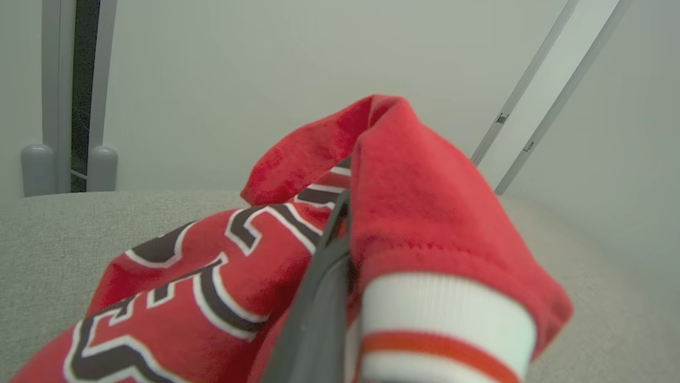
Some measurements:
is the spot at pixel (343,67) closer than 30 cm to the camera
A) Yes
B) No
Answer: B
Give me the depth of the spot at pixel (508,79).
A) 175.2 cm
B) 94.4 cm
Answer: B
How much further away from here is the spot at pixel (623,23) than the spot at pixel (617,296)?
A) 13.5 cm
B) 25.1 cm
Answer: B
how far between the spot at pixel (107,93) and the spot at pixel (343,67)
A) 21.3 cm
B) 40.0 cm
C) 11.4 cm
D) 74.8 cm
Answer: B
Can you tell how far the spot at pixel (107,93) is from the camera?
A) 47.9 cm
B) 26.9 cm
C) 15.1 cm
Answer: A
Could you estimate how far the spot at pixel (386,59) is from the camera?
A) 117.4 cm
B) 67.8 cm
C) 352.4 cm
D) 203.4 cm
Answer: B
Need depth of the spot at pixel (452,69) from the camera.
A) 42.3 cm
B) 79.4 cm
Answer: B
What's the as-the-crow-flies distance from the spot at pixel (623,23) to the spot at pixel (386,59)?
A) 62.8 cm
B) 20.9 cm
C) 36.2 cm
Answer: A
